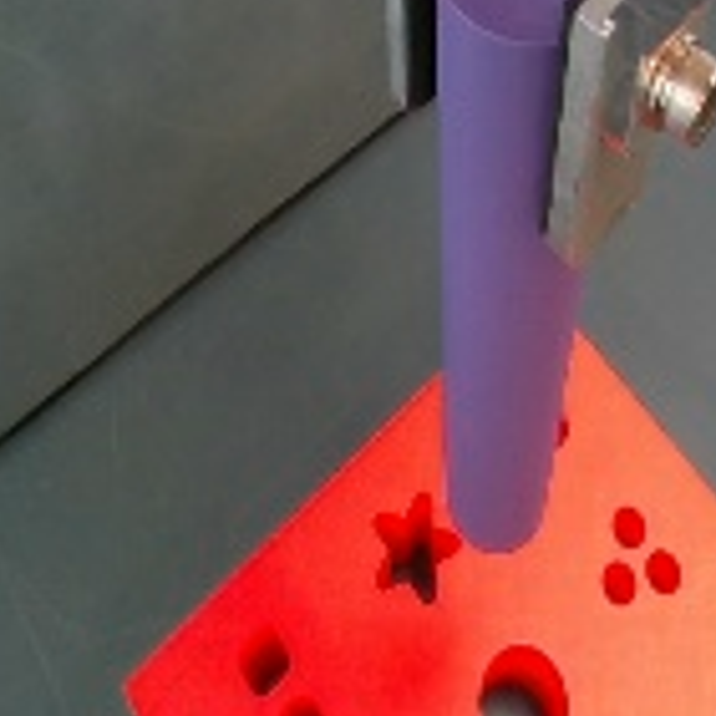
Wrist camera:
Measure point [327, 495] to the long purple peg at [500, 231], straight line. I need it in cm. Round it. Answer in JSON.
Answer: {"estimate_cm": 21}
In this picture, how far from the camera is the red block at [332, 682]? I need it in cm. Round it. Answer in JSON.
Answer: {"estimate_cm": 32}
what depth is point [68, 540] at
I need it in cm. Round it. Answer in JSON.
Answer: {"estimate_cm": 41}
Estimate how far from the lens the long purple peg at [500, 231] is. I need it in cm. Round it. Answer in JSON.
Answer: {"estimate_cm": 15}
From where the camera sits, does point [83, 388] lie nearer than point [418, 490]? Answer in JSON.
Answer: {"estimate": false}
I'm checking: point [88, 307] further than 60 centimeters from the camera? Answer in JSON.
Answer: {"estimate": false}
At what distance from the camera does point [327, 495] appear? I need it in cm. Round it. Answer in JSON.
Answer: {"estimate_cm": 35}
How long would a straight line from point [68, 540] to the red block at [332, 682] be? I need it in cm. Round it. Answer in JSON.
Answer: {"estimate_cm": 16}
